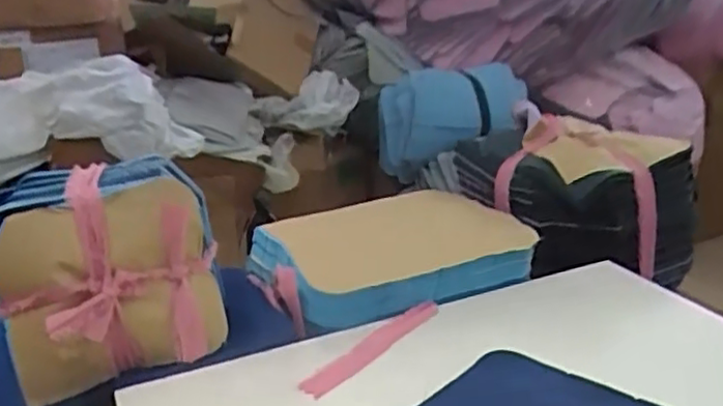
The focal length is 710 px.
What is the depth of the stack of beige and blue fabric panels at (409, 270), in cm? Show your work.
Endpoints: (266, 281), (530, 226)
Real span: about 30.1 cm
Apparent span = sqrt((530 - 266)^2 + (281 - 226)^2) = 270 px
Depth = focal length * real span / apparent span = 710 * 30.1 / 270 = 79.2 cm
